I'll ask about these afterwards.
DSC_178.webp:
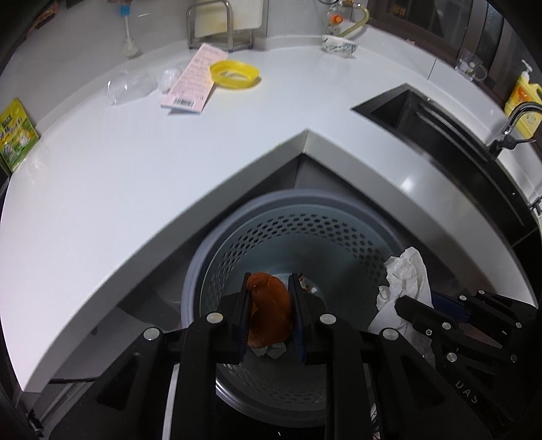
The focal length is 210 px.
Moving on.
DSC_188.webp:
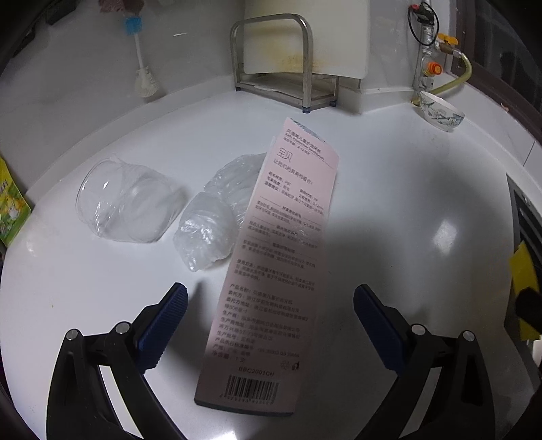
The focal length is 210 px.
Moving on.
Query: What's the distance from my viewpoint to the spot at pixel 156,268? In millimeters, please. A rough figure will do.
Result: 137
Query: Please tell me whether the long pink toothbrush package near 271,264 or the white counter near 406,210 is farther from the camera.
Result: white counter
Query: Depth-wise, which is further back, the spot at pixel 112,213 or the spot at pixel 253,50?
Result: spot at pixel 253,50
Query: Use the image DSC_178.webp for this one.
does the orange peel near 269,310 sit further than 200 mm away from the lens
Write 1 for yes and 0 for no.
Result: 0
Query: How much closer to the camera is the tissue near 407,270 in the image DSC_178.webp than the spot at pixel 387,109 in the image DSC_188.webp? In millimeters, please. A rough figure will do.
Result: 197
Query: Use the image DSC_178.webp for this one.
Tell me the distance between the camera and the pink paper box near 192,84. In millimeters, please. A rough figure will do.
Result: 225
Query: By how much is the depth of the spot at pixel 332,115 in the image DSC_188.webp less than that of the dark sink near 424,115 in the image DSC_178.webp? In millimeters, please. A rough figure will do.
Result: 119
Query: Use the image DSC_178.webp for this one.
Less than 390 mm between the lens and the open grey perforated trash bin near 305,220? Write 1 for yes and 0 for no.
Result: 1
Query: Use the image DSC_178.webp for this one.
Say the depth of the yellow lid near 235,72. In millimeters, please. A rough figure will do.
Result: 267
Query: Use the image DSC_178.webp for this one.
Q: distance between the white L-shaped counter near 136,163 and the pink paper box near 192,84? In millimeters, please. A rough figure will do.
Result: 146
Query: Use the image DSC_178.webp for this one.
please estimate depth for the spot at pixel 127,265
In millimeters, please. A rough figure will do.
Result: 127
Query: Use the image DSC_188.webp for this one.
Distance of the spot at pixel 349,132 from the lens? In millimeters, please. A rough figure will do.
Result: 250
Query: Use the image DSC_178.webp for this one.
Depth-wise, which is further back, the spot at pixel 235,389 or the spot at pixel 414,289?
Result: spot at pixel 235,389
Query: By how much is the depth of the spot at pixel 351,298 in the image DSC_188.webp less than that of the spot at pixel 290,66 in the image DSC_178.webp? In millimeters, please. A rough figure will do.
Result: 210
